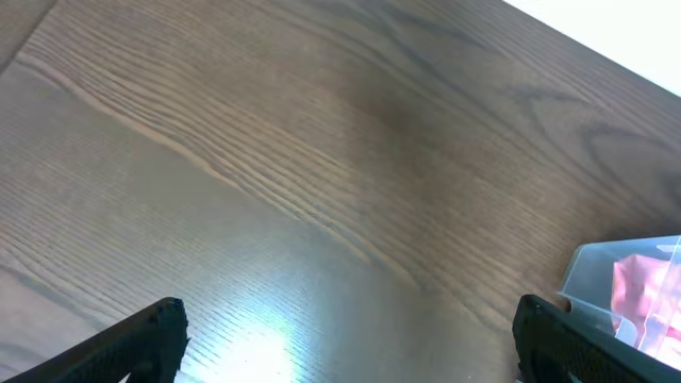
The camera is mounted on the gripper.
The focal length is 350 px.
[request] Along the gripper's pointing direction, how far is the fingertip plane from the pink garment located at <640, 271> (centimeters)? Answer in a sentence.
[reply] Counting only the direction the gripper points, the pink garment located at <640, 271> is ahead of the jaw tips by 19.0 cm.
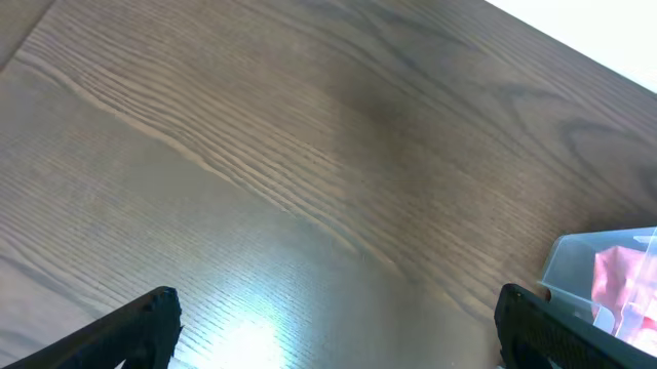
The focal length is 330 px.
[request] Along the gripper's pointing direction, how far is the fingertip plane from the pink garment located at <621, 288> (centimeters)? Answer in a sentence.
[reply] Counting only the direction the gripper points, the pink garment located at <621, 288> is ahead of the jaw tips by 16.9 cm.
